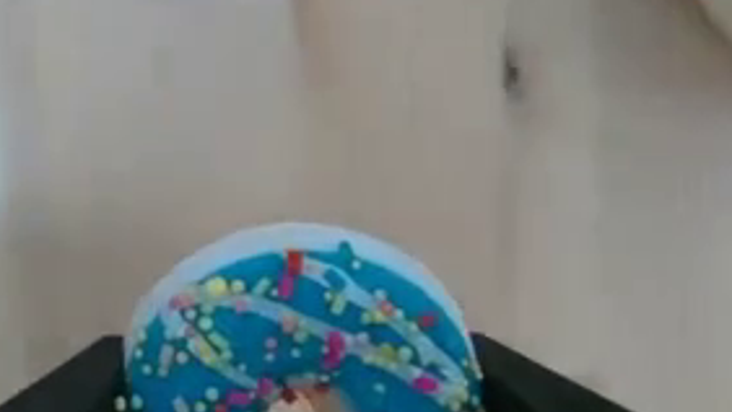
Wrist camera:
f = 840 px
Along the camera's viewing axis, pixel (380, 37) is 13.0 cm out.
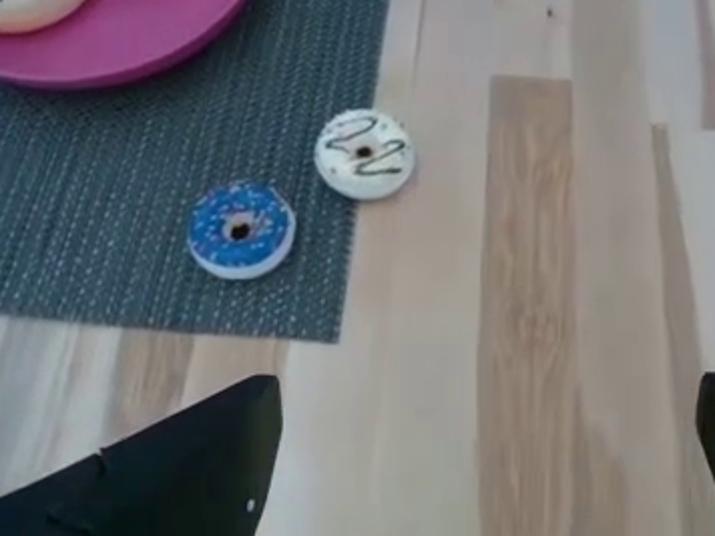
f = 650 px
Along the camera's viewing axis, pixel (79, 492) is 6.9 cm out.
